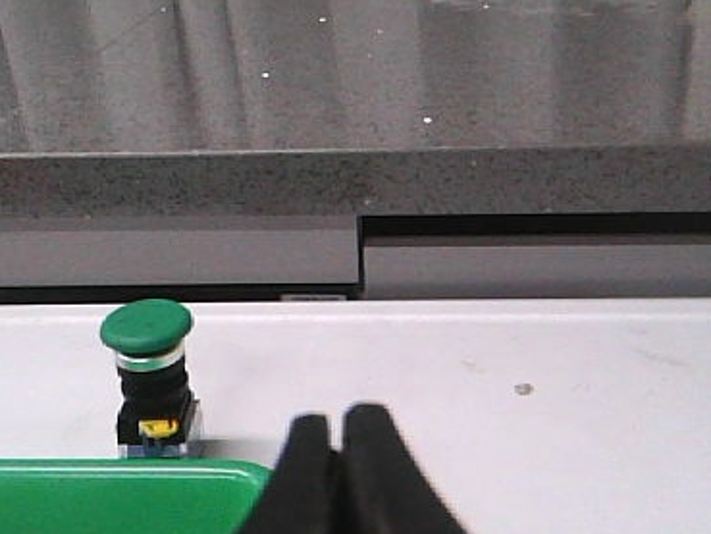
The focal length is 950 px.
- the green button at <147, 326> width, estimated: 0.04 m
